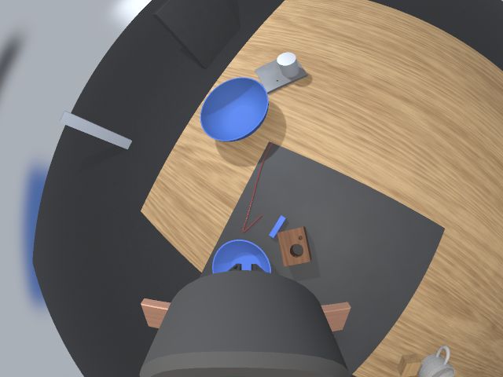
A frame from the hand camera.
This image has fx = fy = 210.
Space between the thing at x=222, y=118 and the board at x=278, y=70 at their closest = 26 millimetres
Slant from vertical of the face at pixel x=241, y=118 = 90 degrees
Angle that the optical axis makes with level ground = 68 degrees
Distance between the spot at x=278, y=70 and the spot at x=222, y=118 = 207 millimetres
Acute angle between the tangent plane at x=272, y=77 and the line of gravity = 90 degrees
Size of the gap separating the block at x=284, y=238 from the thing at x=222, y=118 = 216 millimetres
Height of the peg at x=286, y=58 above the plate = 49 millimetres
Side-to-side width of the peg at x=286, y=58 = 49 millimetres
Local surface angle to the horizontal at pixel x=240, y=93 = 47 degrees
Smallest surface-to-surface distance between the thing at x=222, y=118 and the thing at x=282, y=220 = 188 millimetres
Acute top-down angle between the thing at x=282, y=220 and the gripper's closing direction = 58 degrees
